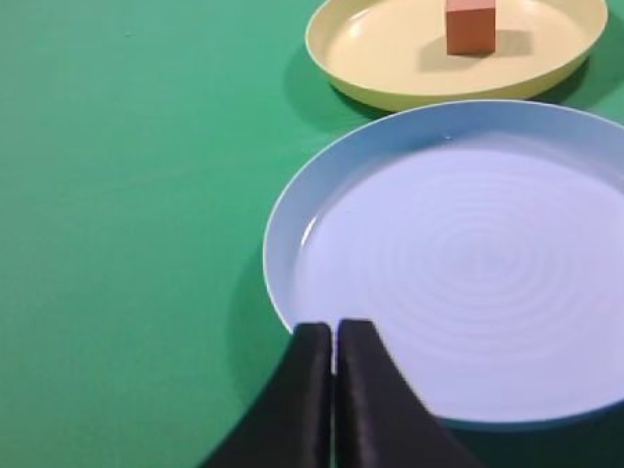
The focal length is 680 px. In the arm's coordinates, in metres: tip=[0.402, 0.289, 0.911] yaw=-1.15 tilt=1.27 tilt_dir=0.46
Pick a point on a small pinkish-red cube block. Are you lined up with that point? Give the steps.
Small pinkish-red cube block: pixel (472, 18)
Spot straight below the gripper: below the picture
Gap right in the picture ≈ 0.083 m
Gap up in the picture ≈ 0.350 m
Picture right, in the arm's axes = (cos(yaw), sin(yaw)) = (cos(-1.15), sin(-1.15)) = (0.408, -0.913)
Picture up, in the arm's axes = (-sin(yaw), cos(yaw)) = (0.913, 0.408)
Move = gap right × picture right + gap up × picture up = 0.083 × (0.408, -0.913) + 0.350 × (0.913, 0.408) = (0.353, 0.067) m
Goal = tip + move = (0.402, 0.289) + (0.353, 0.067) = (0.755, 0.356) m
Length of the move = √(0.353² + 0.067²) = 0.359 m
Lined up (within 0.02 m)? 0.359 ≥ 0.02, so no
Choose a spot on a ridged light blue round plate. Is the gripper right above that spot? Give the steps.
Ridged light blue round plate: pixel (500, 258)
Spot straight below the gripper: below the picture
Gap right in the picture ≈ 0.064 m
Gap up in the picture ≈ 0.154 m
Picture right, in the arm's axes = (cos(yaw), sin(yaw)) = (cos(-1.15), sin(-1.15)) = (0.408, -0.913)
Picture up, in the arm's axes = (-sin(yaw), cos(yaw)) = (0.913, 0.408)
Move = gap right × picture right + gap up × picture up = 0.064 × (0.408, -0.913) + 0.154 × (0.913, 0.408) = (0.167, 0.004) m
Goal = tip + move = (0.402, 0.289) + (0.167, 0.004) = (0.569, 0.293) m
Length of the move = √(0.167² + 0.004²) = 0.167 m
Lined up (within 0.02 m)? 0.167 ≥ 0.02, so no
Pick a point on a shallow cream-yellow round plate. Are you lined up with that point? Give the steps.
Shallow cream-yellow round plate: pixel (365, 21)
Spot straight below the gripper: below the picture
Gap right in the picture ≈ 0.013 m
Gap up in the picture ≈ 0.409 m
Picture right, in the arm's axes = (cos(yaw), sin(yaw)) = (cos(-1.15), sin(-1.15)) = (0.408, -0.913)
Picture up, in the arm's axes = (-sin(yaw), cos(yaw)) = (0.913, 0.408)
Move = gap right × picture right + gap up × picture up = 0.013 × (0.408, -0.913) + 0.409 × (0.913, 0.408) = (0.379, 0.155) m
Goal = tip + move = (0.402, 0.289) + (0.379, 0.155) = (0.781, 0.444) m
Length of the move = √(0.379² + 0.155²) = 0.409 m
Lined up (within 0.02 m)? 0.409 ≥ 0.02, so no
